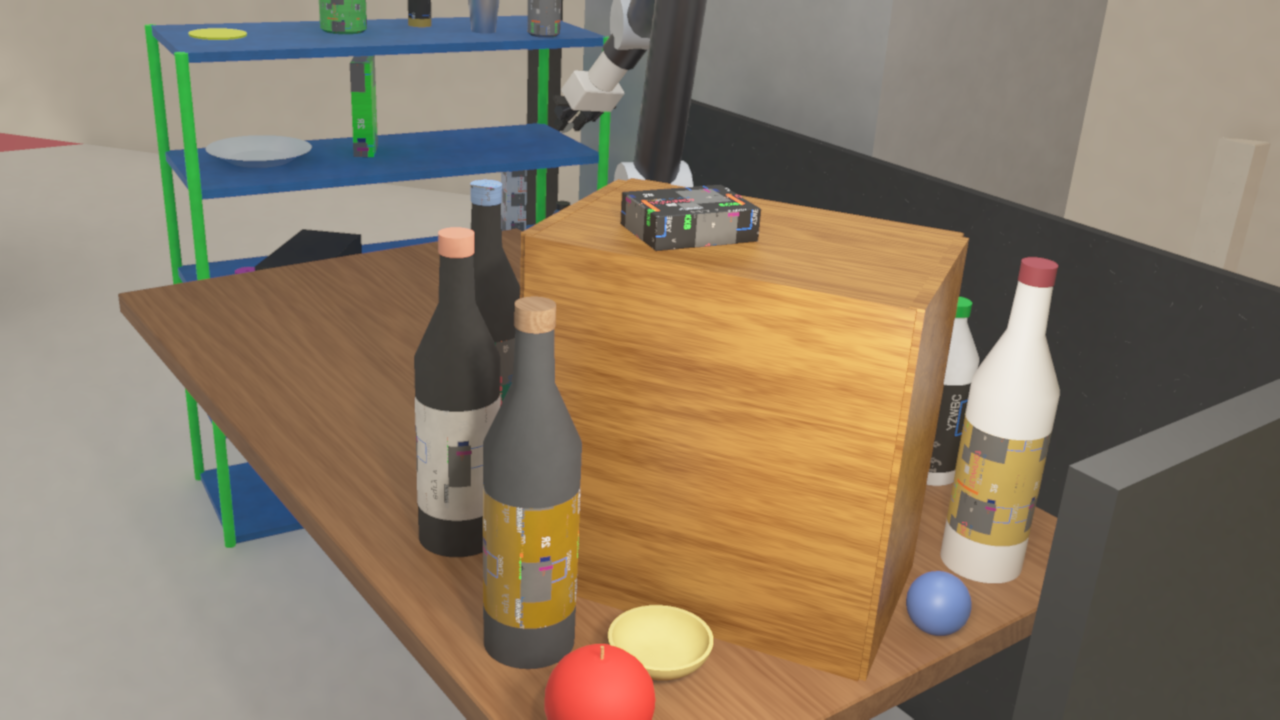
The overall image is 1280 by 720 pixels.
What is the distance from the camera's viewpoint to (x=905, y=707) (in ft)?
6.473

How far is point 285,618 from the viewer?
6.952 ft

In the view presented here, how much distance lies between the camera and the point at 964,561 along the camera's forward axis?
111.9 cm

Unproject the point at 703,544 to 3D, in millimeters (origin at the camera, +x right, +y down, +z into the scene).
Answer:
(52, 152, 989)

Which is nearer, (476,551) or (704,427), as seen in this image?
(704,427)

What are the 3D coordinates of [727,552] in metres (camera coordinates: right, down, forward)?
(0.071, 0.157, 0.982)

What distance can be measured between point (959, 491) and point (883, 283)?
0.301m

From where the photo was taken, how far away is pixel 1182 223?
12.790 feet

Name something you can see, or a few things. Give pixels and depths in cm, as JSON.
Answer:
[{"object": "bottle", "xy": [454, 406], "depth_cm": 104.6}]

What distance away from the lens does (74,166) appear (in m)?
4.613

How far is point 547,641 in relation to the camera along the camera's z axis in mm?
963

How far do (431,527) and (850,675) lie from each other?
1.302 feet

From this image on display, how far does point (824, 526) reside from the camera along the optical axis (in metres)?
0.937

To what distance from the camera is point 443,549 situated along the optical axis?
1107 millimetres

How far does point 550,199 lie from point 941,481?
2319mm

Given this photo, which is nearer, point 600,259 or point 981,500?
point 600,259

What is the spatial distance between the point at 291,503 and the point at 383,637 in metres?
0.943
